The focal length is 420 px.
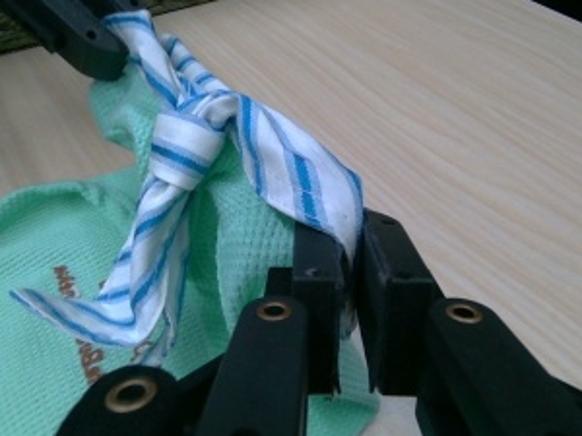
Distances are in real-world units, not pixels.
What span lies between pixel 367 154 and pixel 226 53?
0.460 feet

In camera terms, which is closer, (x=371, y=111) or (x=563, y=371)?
(x=563, y=371)

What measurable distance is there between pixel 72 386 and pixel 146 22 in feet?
0.447

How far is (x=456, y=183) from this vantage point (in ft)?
0.771

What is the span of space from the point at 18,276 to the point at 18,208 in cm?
3.4

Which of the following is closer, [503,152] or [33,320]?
[33,320]

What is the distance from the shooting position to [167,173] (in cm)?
9.7

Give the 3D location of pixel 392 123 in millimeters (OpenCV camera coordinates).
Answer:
(65, -60, 265)

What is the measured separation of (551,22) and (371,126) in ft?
0.770

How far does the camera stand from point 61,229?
0.207m

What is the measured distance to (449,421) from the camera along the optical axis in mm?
65

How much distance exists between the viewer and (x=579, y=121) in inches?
10.78

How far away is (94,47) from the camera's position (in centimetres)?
13.9

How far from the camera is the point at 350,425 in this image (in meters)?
0.154

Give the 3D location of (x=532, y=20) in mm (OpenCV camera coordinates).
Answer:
(213, -174, 361)

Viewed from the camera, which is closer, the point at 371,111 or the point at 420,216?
the point at 420,216

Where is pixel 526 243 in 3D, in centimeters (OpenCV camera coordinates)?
(12.0, 1.3, 21.0)

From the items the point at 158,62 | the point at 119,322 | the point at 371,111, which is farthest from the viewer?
the point at 371,111

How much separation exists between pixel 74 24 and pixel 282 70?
17.9cm

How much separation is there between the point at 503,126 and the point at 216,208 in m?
0.231

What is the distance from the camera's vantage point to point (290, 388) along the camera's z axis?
53 millimetres

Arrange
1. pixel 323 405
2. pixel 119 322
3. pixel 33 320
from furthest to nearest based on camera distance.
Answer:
1. pixel 33 320
2. pixel 323 405
3. pixel 119 322

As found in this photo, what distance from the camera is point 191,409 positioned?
6.1 cm
